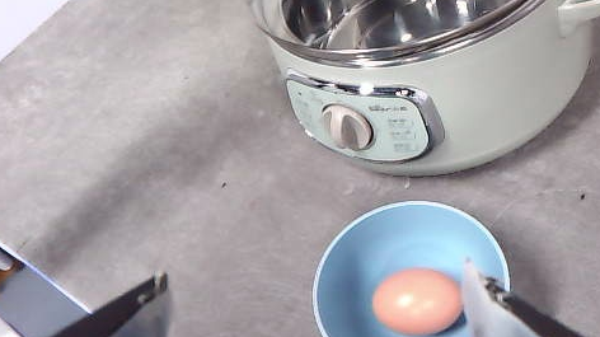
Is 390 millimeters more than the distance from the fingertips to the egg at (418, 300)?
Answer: yes
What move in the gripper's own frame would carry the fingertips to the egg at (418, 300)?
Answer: right 60 millimeters, down 126 millimeters, forward 185 millimeters
